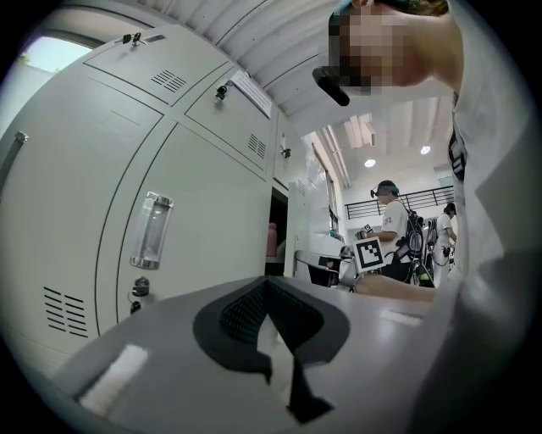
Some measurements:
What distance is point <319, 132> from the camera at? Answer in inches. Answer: Approximately 140.1 in.
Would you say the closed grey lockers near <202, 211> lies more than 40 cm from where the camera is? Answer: No.
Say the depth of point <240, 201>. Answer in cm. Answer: Approximately 28.6 cm.
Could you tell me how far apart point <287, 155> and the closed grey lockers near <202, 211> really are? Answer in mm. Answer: Approximately 353 mm.
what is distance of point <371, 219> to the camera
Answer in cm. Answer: Approximately 481.6 cm.
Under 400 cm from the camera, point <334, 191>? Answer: No.
